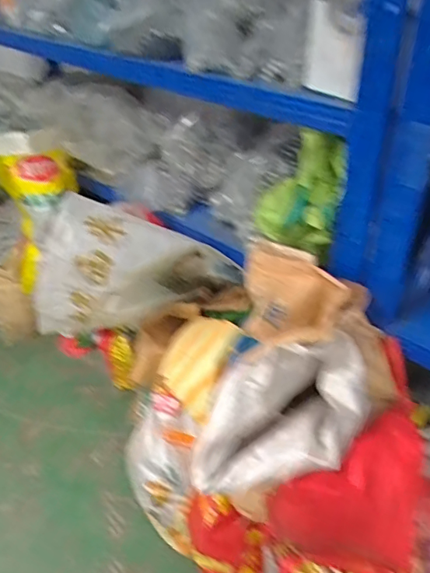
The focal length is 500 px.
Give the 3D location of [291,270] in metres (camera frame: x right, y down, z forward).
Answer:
(0.176, -0.038, 1.158)

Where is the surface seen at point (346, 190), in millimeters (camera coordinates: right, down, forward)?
(280, -206, 1066)

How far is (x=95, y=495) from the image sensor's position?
1.412 meters

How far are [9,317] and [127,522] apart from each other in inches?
40.80

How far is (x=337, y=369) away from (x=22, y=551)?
1029 millimetres

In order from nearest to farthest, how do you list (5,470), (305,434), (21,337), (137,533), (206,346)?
(305,434) → (206,346) → (137,533) → (5,470) → (21,337)

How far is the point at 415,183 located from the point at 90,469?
123.6 centimetres

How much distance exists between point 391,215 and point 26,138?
50.27 inches

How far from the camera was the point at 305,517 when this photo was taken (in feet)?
2.649

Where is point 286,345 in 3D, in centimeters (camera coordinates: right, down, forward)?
(11.5, 9.5, 80.9)

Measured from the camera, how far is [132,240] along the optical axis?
1320 millimetres

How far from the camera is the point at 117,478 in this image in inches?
59.87

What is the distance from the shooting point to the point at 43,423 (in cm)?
170.7

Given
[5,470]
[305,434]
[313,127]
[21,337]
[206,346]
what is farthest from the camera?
[21,337]

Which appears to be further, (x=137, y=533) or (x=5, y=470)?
(x=5, y=470)

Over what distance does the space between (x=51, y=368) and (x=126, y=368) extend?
341mm

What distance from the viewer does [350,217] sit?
1.106 m

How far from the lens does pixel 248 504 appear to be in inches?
43.36

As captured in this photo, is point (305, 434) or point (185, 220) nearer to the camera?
point (305, 434)

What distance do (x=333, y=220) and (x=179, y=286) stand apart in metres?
0.490

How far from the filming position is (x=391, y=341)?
1.132 metres

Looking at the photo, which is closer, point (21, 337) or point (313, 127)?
point (313, 127)

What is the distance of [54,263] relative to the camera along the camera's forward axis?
1.282 m
